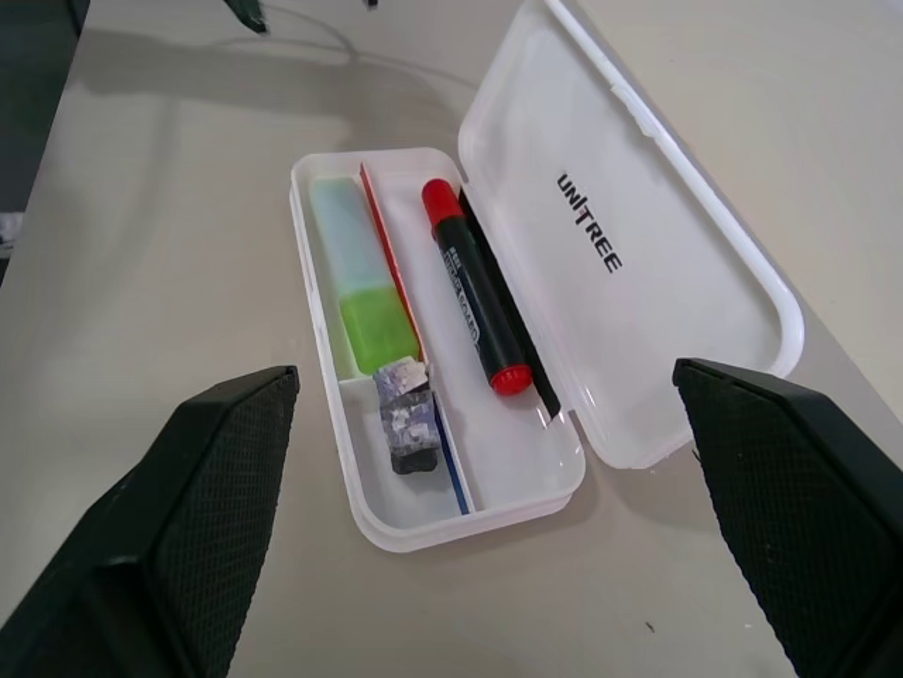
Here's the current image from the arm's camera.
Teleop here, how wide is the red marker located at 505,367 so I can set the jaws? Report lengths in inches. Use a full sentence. In reality, the red marker located at 505,367 is 0.6 in wide.
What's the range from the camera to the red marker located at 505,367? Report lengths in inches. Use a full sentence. Relative to the camera, the red marker located at 505,367 sits at a depth of 9.1 in.
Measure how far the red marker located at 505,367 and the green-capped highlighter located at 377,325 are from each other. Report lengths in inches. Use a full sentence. The distance from the red marker located at 505,367 to the green-capped highlighter located at 377,325 is 2.2 in.
